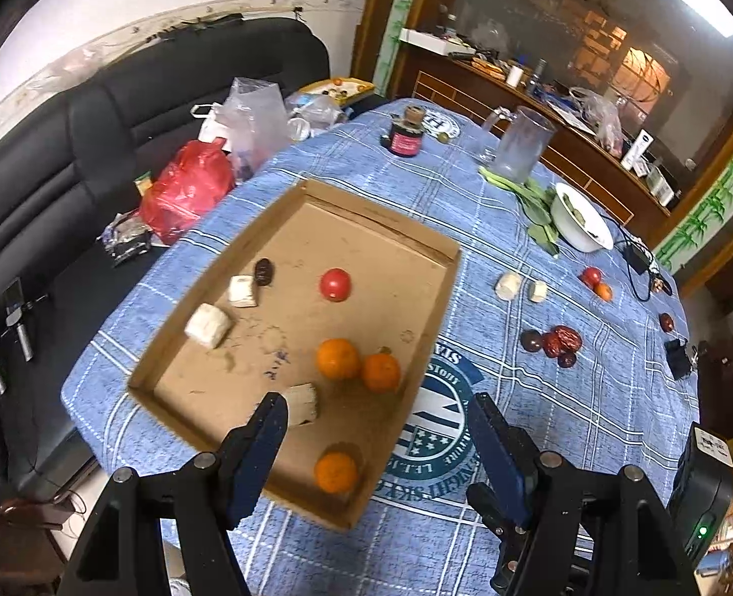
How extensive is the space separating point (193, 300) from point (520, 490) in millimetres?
272

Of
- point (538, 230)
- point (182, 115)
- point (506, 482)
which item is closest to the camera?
point (506, 482)

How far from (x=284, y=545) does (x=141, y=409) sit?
16.3 cm

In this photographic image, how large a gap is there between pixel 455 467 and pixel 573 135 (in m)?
1.028

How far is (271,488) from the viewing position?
0.190 metres

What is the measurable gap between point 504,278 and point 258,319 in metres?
0.278

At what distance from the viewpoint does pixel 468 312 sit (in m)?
0.332

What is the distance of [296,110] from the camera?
0.870 metres

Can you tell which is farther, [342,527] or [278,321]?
[278,321]

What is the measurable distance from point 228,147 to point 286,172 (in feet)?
1.526

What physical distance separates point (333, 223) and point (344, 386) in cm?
19.6

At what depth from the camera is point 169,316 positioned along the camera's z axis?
0.221m

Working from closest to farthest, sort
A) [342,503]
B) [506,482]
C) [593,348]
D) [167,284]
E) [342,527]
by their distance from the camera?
[506,482] → [342,527] → [342,503] → [167,284] → [593,348]

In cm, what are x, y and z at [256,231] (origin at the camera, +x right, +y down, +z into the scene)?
(-11.5, -7.0, 30.4)

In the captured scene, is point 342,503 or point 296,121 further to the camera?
point 296,121

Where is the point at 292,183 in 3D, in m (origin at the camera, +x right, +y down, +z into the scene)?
(-0.098, -0.151, 0.380)

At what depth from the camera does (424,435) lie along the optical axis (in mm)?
249

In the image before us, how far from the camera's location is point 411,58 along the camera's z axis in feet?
3.217

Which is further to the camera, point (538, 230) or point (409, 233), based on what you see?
point (538, 230)

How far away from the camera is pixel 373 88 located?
1.084 meters

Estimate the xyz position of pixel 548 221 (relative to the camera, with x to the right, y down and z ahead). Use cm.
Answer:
(30.5, -13.4, 44.7)

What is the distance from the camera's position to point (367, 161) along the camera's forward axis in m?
0.443

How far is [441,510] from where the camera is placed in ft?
0.696
